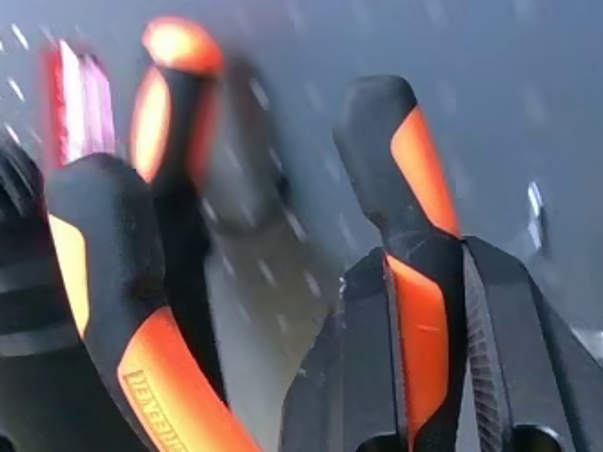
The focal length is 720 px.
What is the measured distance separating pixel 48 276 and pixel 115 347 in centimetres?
9.4

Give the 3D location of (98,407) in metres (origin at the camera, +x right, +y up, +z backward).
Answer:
(-0.058, -0.053, -0.217)

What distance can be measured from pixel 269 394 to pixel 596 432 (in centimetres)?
23.8

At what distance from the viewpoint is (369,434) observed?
0.272 feet

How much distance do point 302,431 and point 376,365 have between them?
0.013 metres

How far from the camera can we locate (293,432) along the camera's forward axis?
8.8 centimetres

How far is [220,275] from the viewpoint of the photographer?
29.1cm

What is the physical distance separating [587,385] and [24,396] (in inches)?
6.93

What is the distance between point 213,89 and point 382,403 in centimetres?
14.7

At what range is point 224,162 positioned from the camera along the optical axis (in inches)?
9.98

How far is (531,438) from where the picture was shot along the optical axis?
82 mm

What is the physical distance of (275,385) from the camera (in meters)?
0.301

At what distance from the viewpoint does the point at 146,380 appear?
11.7 cm

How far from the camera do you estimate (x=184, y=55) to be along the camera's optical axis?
205 mm

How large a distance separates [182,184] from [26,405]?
0.257ft

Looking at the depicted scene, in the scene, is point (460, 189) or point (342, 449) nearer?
point (342, 449)

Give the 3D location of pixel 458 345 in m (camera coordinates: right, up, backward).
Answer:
(0.026, -0.019, -0.114)

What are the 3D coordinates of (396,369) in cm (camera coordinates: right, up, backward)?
(1.3, -1.9, -9.3)

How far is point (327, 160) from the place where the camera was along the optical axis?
219mm
